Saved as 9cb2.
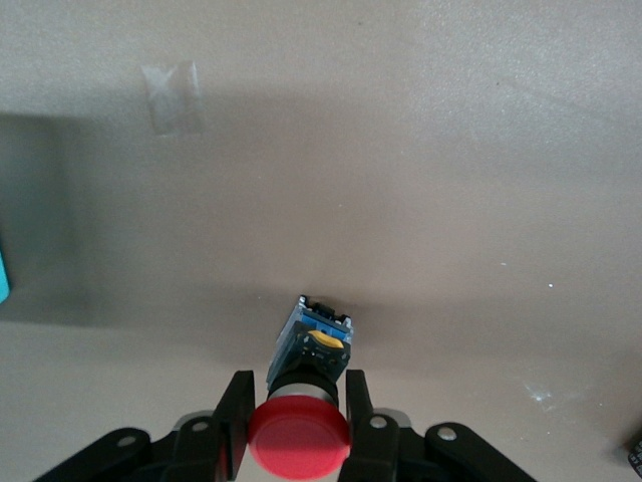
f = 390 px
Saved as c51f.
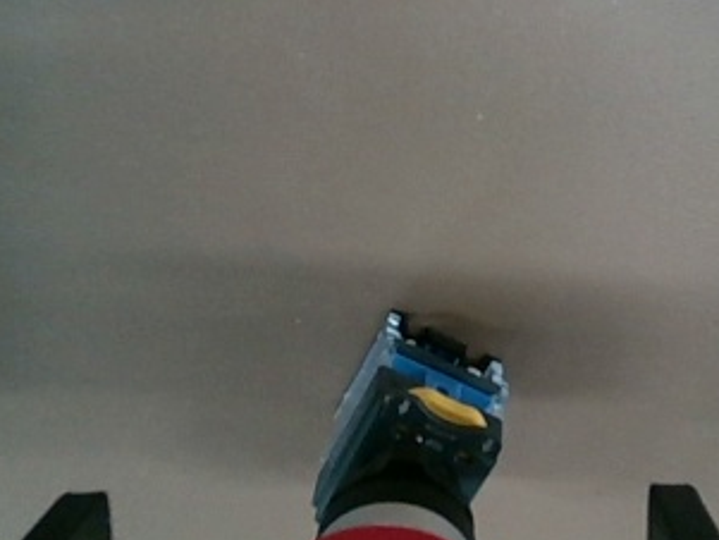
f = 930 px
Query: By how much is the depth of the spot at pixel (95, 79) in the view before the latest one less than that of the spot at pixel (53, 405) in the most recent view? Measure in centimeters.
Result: 7.1cm.
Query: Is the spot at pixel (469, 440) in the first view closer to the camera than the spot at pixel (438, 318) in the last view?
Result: Yes.
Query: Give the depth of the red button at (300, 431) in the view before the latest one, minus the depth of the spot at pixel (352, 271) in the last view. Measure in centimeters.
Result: -8.0cm.
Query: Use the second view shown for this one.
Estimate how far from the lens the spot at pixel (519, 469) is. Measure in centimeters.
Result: About 23.3cm.
